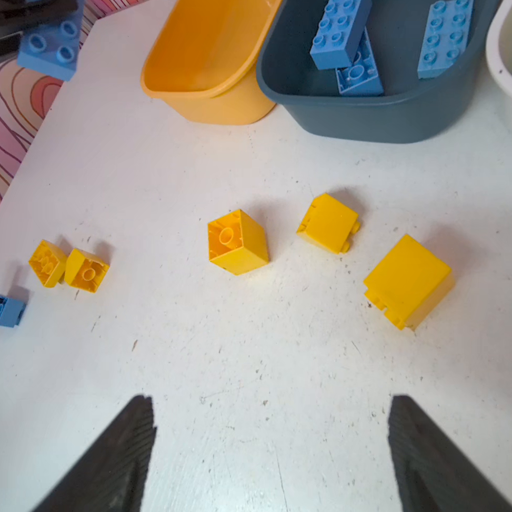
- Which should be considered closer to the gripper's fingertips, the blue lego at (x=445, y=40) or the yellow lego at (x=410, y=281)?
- The yellow lego.
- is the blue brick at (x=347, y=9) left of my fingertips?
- No.
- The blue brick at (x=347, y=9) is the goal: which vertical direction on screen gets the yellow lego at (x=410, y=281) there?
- Up.
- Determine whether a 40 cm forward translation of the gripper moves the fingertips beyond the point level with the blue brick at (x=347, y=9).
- Yes.
